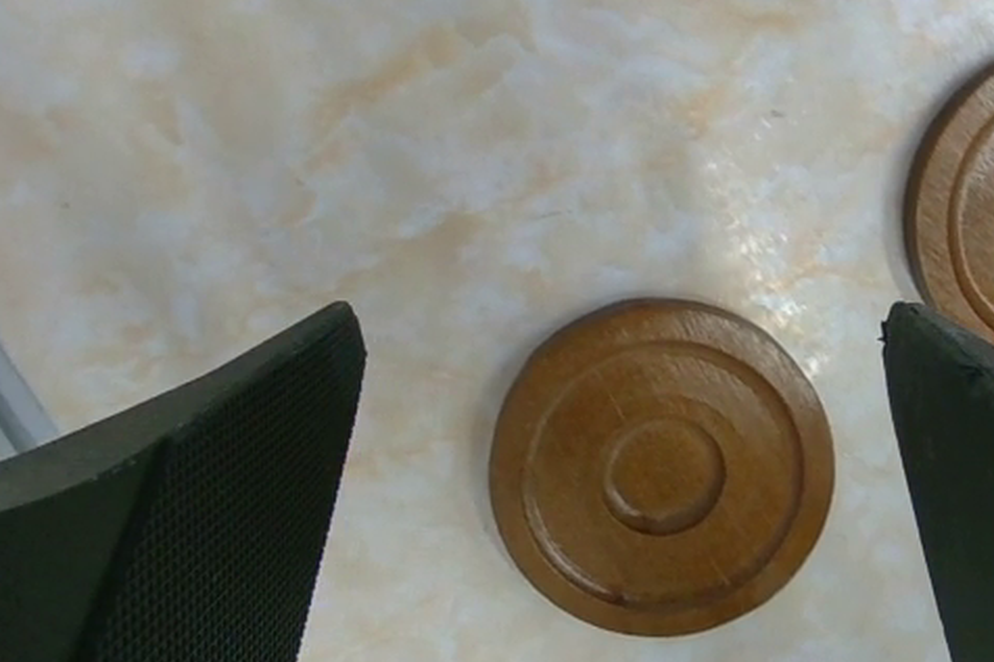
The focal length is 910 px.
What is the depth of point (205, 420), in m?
0.094
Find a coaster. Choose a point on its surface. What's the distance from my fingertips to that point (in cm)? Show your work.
Where the fingertips would meet: at (622, 328), depth ≈ 14.9 cm
Coaster: at (660, 450), depth ≈ 28.5 cm
Ahead = object depth − fingertip depth = 28.5 − 14.9 = 13.6 cm
Right of the fingertips ≈ 1.2 cm
Down from the fingertips ≈ 5.6 cm
Distance = √(ahead² + right² + down²) = √(13.6² + 1.2² + 5.6²) = 14.8 cm
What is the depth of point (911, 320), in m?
0.136
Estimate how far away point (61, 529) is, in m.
0.069
